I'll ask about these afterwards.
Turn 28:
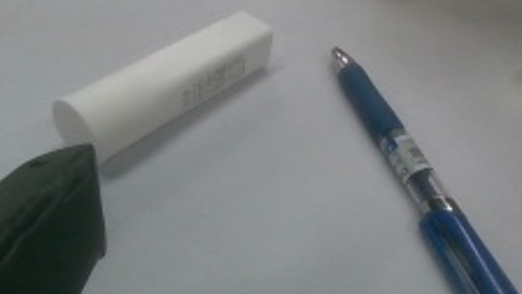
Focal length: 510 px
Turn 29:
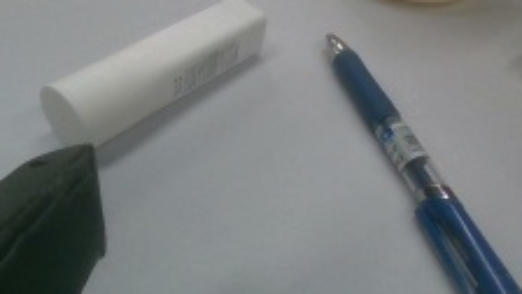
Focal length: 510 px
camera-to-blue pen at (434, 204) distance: 165mm.
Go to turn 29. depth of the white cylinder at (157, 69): 173mm.
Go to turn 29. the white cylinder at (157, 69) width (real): 23mm.
